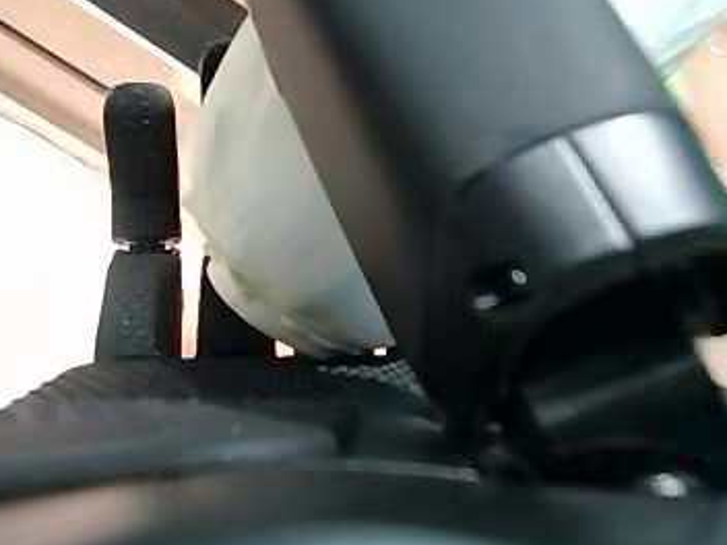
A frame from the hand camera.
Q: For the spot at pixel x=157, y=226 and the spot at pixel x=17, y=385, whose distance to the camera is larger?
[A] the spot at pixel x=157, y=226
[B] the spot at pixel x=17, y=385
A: [B]
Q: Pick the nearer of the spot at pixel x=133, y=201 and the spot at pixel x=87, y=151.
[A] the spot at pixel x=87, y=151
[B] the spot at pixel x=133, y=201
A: [B]
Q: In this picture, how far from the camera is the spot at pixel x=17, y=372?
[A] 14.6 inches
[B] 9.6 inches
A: [A]
